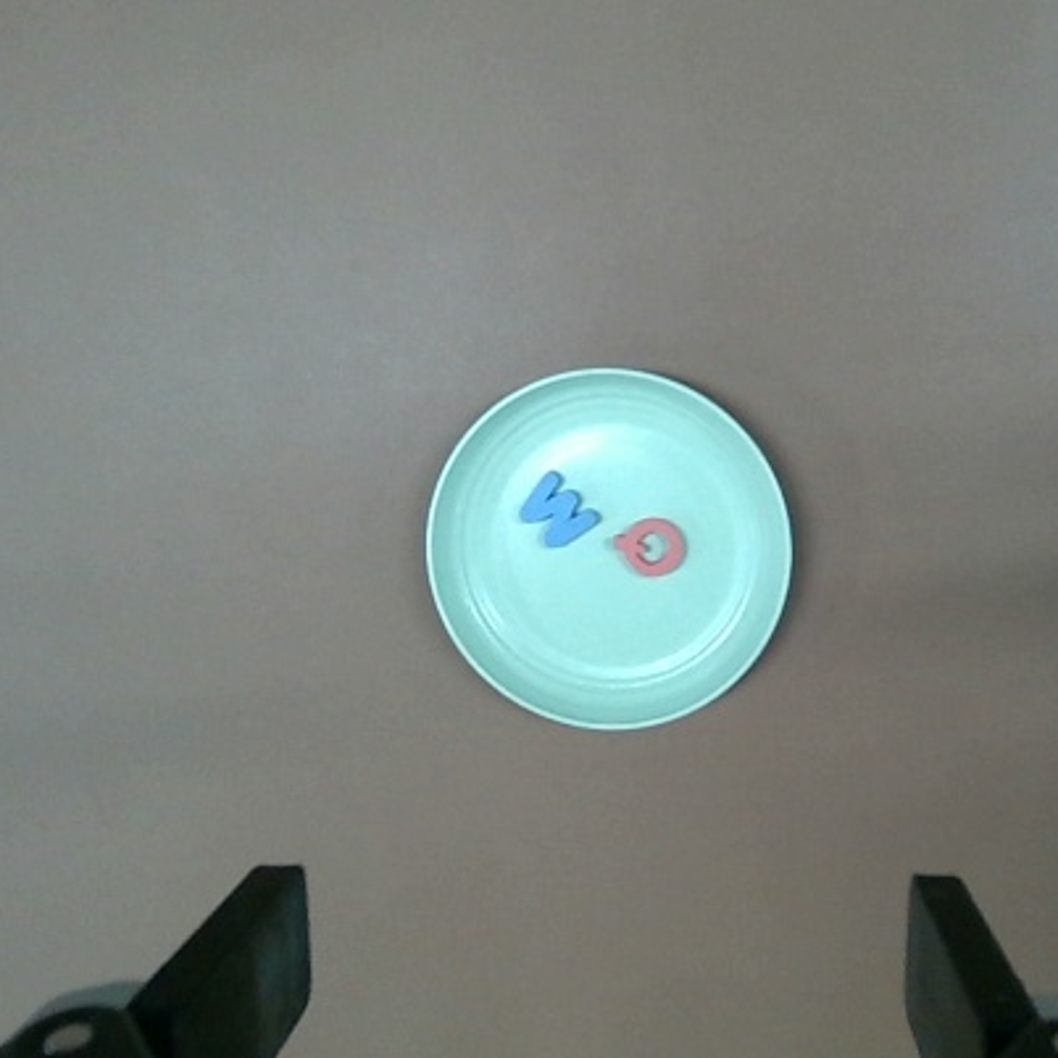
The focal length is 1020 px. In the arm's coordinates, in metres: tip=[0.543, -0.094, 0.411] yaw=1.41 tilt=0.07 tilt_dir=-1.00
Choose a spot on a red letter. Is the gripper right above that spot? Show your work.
Red letter: pixel (651, 551)
Spot straight below the gripper: (694, 552)
Error right in the image ≈ -0.024 m
Error up in the image ≈ 0.001 m
Image right, in the arm's axes = (cos(yaw), sin(yaw)) = (cos(1.41), sin(1.41)) = (0.160, 0.987)
Image up, in the arm's axes = (-sin(yaw), cos(yaw)) = (-0.987, 0.160)
Move = error right × image right + error up × image up = -0.024 × (0.160, 0.987) + 0.001 × (-0.987, 0.160) = (-0.005, -0.024) m
Goal = tip + move = (0.543, -0.094) + (-0.005, -0.024) = (0.538, -0.118) m
Distance to move = √((-0.005)² + (-0.024)²) = 0.025 m
Lined up (within 0.02 m)? 0.025 ≥ 0.02, so no
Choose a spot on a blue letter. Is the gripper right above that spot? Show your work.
Blue letter: pixel (561, 511)
Spot straight below the gripper: (694, 552)
Error right in the image ≈ -0.074 m
Error up in the image ≈ 0.024 m
Image right, in the arm's axes = (cos(yaw), sin(yaw)) = (cos(1.41), sin(1.41)) = (0.160, 0.987)
Image up, in the arm's axes = (-sin(yaw), cos(yaw)) = (-0.987, 0.160)
Move = error right × image right + error up × image up = -0.074 × (0.160, 0.987) + 0.024 × (-0.987, 0.160) = (-0.036, -0.069) m
Goal = tip + move = (0.543, -0.094) + (-0.036, -0.069) = (0.507, -0.163) m
Distance to move = √((-0.036)² + (-0.069)²) = 0.078 m
Lined up (within 0.02 m)? 0.078 ≥ 0.02, so no
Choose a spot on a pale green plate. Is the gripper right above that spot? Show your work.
Pale green plate: pixel (611, 646)
Spot straight below the gripper: (694, 552)
Error right in the image ≈ -0.049 m
Error up in the image ≈ -0.054 m
Image right, in the arm's axes = (cos(yaw), sin(yaw)) = (cos(1.41), sin(1.41)) = (0.160, 0.987)
Image up, in the arm's axes = (-sin(yaw), cos(yaw)) = (-0.987, 0.160)
Move = error right × image right + error up × image up = -0.049 × (0.160, 0.987) + (-0.054) × (-0.987, 0.160) = (0.045, -0.057) m
Goal = tip + move = (0.543, -0.094) + (0.045, -0.057) = (0.588, -0.151) m
Distance to move = √(0.045² + (-0.057)²) = 0.073 m
Lined up (within 0.02 m)? 0.073 ≥ 0.02, so no
